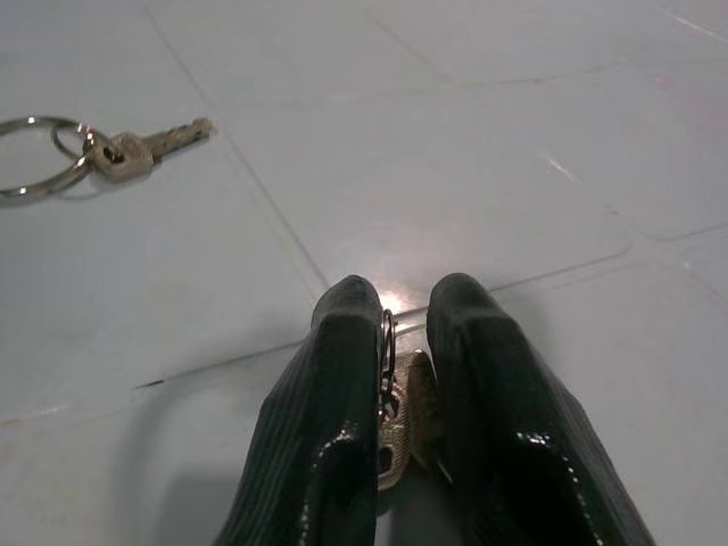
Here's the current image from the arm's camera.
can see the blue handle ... N.
